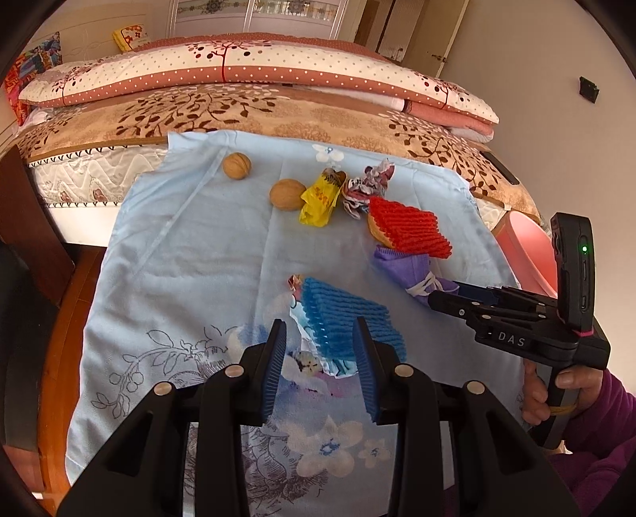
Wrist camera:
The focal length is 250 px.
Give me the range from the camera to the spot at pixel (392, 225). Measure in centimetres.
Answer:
21.6 cm
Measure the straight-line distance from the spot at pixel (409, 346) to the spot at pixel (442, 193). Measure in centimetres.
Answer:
29.6 cm
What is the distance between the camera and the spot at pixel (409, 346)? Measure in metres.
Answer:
0.192 m
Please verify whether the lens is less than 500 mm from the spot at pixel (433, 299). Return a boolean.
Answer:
true
